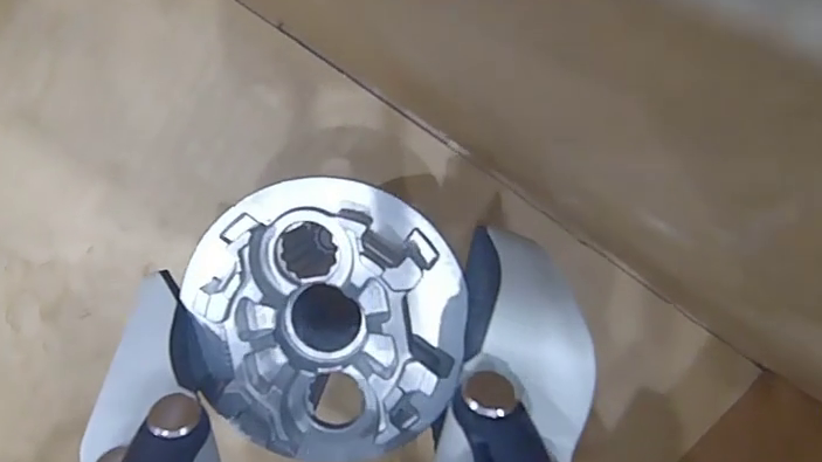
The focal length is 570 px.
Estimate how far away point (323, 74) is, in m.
0.16
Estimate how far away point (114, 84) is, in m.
0.17
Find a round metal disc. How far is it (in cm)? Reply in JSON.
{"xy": [319, 287], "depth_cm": 10.9}
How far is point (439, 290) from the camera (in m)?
0.11
